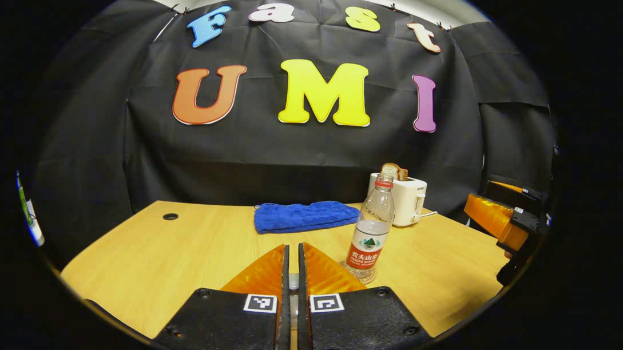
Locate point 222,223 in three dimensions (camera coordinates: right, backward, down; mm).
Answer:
(-261, -483, 169)

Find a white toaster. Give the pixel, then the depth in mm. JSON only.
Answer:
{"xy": [403, 198], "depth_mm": 487}

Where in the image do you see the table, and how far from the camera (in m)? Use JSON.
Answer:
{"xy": [171, 259], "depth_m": 0.260}

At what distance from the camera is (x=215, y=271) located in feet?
0.883

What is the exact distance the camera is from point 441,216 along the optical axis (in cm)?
58.1

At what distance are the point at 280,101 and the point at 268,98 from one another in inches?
1.85

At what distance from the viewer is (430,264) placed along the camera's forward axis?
0.303 meters

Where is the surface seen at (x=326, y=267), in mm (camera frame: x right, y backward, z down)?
(12, -110, 72)

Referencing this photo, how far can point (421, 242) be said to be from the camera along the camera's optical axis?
16.08 inches

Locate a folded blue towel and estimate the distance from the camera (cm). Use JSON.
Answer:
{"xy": [303, 216], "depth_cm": 54.3}

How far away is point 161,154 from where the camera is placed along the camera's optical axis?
1.777ft

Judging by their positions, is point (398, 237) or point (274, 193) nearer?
point (398, 237)

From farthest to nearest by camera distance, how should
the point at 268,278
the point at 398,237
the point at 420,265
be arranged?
the point at 398,237 > the point at 420,265 > the point at 268,278

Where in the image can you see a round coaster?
(359, 275)

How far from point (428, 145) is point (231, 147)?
32.61 inches

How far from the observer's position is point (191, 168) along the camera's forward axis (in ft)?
1.886

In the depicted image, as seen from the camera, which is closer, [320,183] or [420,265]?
[420,265]

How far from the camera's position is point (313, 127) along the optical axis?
0.633 metres

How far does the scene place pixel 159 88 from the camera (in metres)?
0.495

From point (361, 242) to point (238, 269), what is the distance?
239 mm

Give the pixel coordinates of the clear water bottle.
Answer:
[369, 230]
